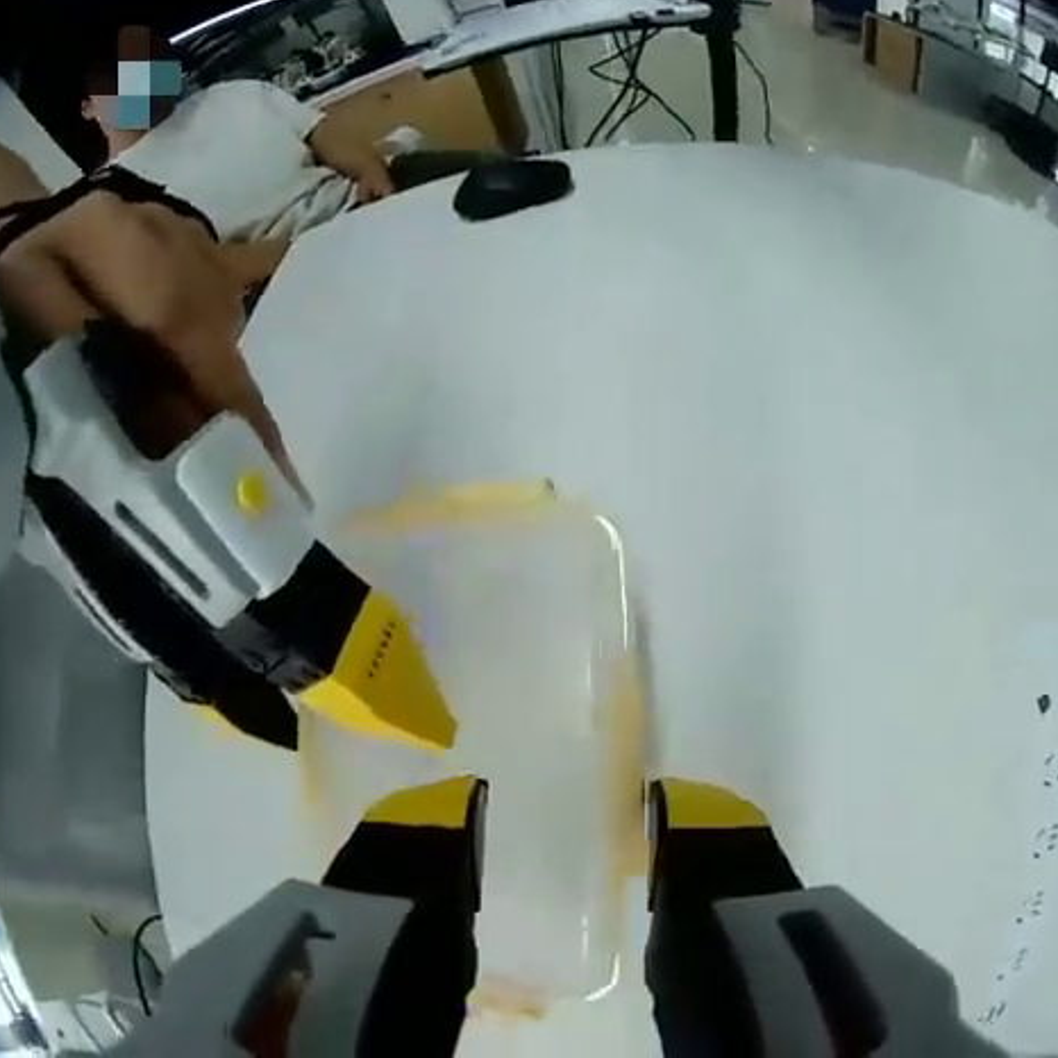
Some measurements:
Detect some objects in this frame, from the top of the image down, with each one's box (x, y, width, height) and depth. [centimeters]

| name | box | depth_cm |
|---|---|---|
| black computer mouse | [454, 159, 118, 63] | 30.5 |
| clear plastic tray | [300, 484, 343, 531] | 21.7 |

